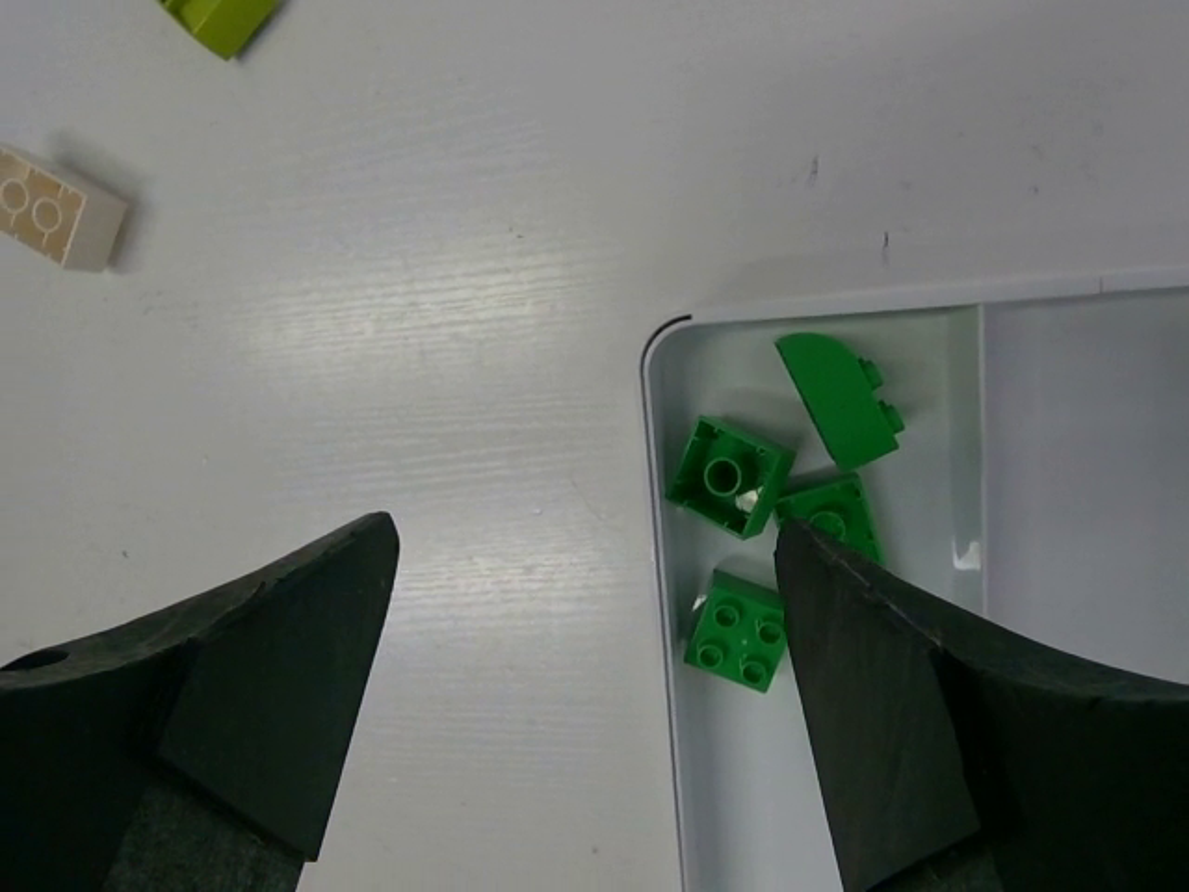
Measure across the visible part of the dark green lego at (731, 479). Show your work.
Physical size ≈ 3.4 cm
Edges: (685, 459), (777, 499)
Size in pixels = √((777 - 685)² + (499 - 459)²) = 100 px
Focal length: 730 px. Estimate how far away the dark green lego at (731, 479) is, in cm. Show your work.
Depth = focal length · physical size / size in pixels = 730 · 3.4 / 100 = 24.8 cm
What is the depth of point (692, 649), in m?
0.260
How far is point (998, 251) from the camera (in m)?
0.245
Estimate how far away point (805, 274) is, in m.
0.257
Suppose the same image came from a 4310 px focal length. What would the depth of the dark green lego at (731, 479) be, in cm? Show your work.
Depth = focal length · physical size / size in pixels = 4310 · 3.4 / 100 = 146.5 cm
